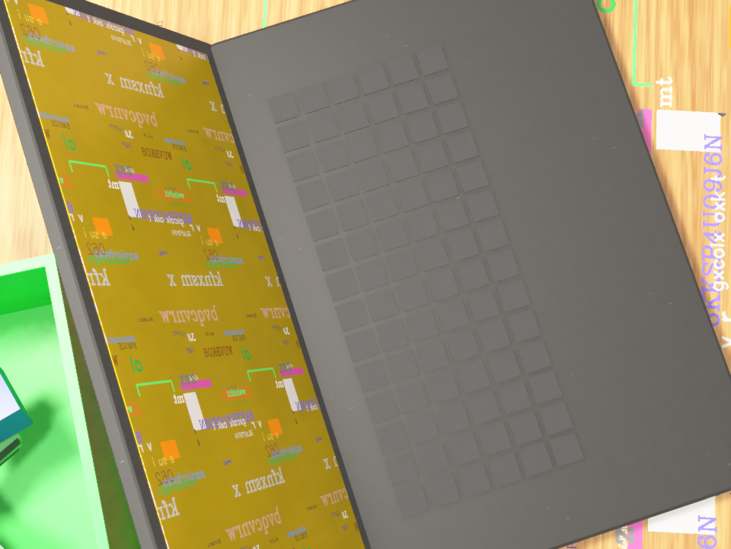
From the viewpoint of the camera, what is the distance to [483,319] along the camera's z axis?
78.9cm

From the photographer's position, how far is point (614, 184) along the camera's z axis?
2.628 ft

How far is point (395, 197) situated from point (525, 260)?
8.6 cm

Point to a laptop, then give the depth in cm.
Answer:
(371, 274), 79.2 cm

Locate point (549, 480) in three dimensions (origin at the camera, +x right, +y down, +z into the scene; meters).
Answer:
(0.107, 0.120, 0.776)

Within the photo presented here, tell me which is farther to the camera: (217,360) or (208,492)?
(217,360)

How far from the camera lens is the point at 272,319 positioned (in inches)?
29.80

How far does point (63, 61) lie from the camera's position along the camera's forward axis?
25.53 inches

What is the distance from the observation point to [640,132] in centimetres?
80.7

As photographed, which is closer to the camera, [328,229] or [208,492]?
[208,492]

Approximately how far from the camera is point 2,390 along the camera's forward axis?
701 mm

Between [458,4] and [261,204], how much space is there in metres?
0.17

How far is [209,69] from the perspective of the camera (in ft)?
2.62

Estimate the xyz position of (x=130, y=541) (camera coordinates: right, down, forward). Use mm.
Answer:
(-128, 145, 725)

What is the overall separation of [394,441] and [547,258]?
0.14 meters

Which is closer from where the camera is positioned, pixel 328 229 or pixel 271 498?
pixel 271 498

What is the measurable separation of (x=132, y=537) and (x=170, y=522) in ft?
0.49

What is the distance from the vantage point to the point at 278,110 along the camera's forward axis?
2.646 ft
